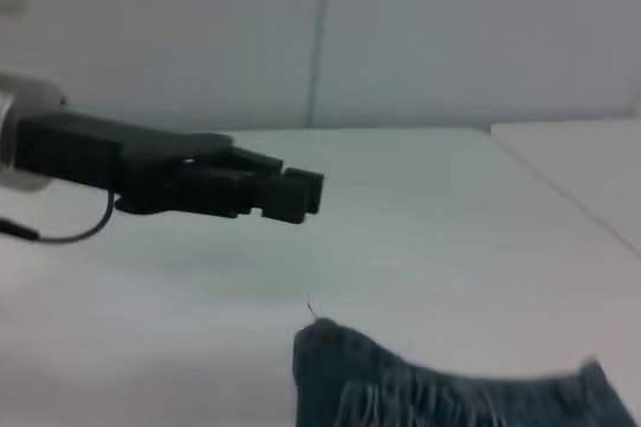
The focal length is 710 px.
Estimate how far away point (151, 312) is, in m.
0.448
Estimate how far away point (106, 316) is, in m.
0.445
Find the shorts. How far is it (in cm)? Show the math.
Position in the image: (454, 400)
Edge pixels: (294, 380), (607, 380)
Size in the image = 607 − 294 = 313 px
True size ≈ 16.8 cm
Distance from the camera = focal length × true size ÷ size in the image = 710 × 16.8 ÷ 313 = 38.1 cm
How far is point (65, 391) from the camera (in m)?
0.383
